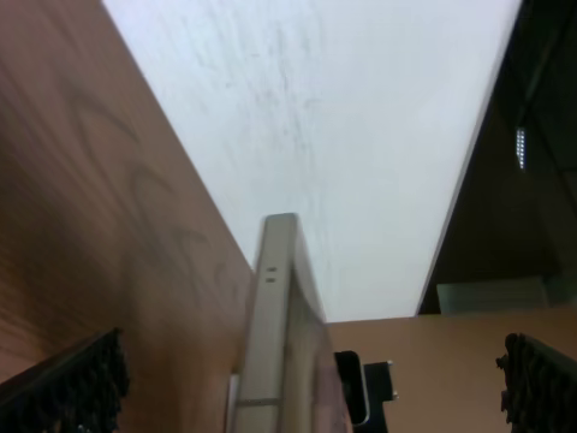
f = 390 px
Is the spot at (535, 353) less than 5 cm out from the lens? No.
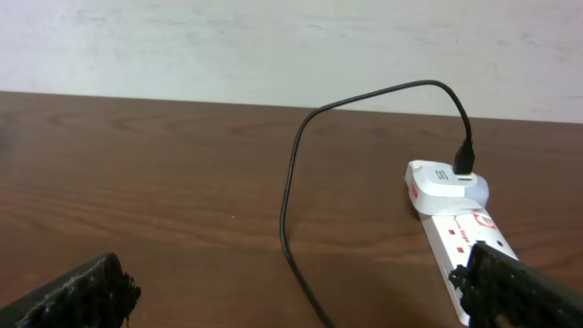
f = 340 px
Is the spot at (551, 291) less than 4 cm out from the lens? No.
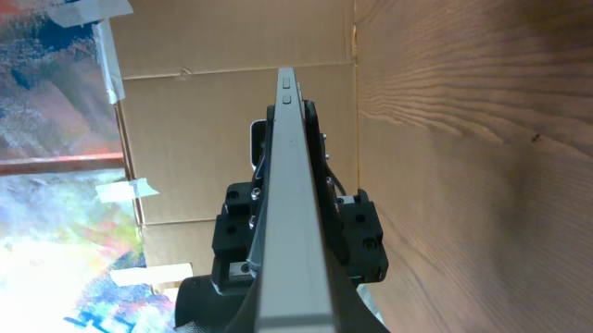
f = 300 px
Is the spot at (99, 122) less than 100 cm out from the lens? Yes.
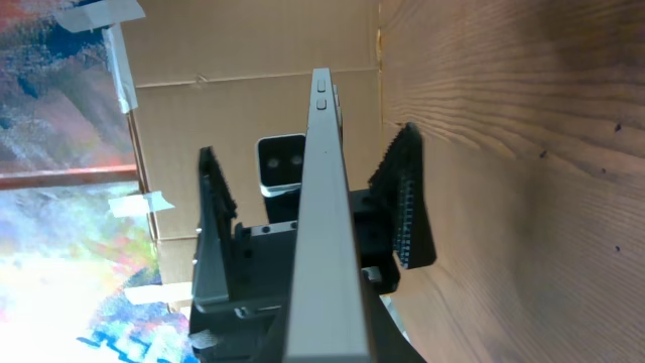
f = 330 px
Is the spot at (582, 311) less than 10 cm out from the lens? No.
